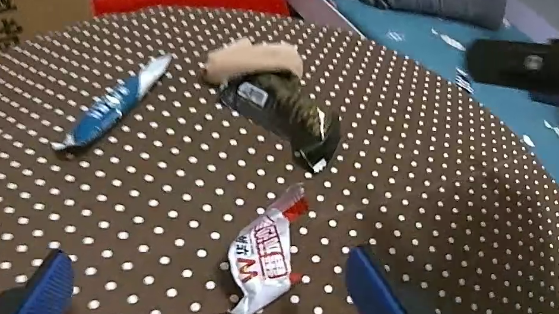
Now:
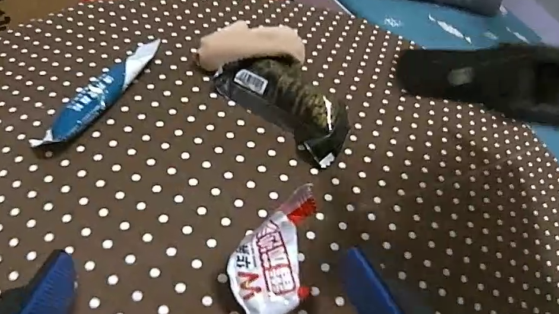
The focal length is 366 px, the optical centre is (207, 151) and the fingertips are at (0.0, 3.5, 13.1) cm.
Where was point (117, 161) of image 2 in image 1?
[131, 164]
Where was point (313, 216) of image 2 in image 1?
[306, 214]
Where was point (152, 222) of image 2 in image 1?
[163, 217]
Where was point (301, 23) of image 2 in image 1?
[301, 40]
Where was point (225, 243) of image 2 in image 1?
[227, 236]
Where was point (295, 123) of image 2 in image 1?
[292, 132]
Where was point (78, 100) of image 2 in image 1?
[96, 108]
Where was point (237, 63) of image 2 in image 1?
[241, 77]
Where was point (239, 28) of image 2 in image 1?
[243, 45]
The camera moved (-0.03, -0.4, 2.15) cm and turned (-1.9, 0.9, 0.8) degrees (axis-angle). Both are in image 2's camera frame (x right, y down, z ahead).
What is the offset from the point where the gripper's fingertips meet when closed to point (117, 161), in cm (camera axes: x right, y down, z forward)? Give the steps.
In image 1: (131, 164)
Lens distortion: small
Without the rotation = (131, 164) rotated by (1.9, -0.9, -0.8) degrees = (125, 153)
Parallax in x = 125 − 117 = 8 px, too small to triangulate
Depth by eye ≈ 17.6 cm
Right of the camera ≈ -4.5 cm
Down from the camera ≈ 0.5 cm
From the fingertips = (right, down, depth) − fingertips = (-4.5, 0.5, 17.6) − (0.0, 3.5, 13.1) = (-4.5, -3.0, 4.5) cm
If I closed now, would that point be between the fingertips? no
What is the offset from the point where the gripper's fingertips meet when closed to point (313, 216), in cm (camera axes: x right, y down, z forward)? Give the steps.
In image 1: (306, 214)
Lens distortion: small
Without the rotation = (306, 214) rotated by (1.9, -0.9, -0.8) degrees = (300, 200)
Parallax in y = 200 − 216 = -16 px
Pixels from centre = 200 − 151 = 49 px
Depth = (focal length × move down − pixels from centre × move ahead) ÷ parallax = (366 × (-0.4) − 49 × 2.15) ÷ (-16) = (-146.4 − 105.35) ÷ (-16) = -251.75 ÷ (-16) = 15.7 cm
Right of the camera ≈ 4.7 cm
Down from the camera ≈ 2.9 cm
From the fingertips = (right, down, depth) − fingertips = (4.7, 2.9, 15.7) − (0.0, 3.5, 13.1) = (4.7, -0.6, 2.6) cm
If I closed now, would that point be between the fingertips? no
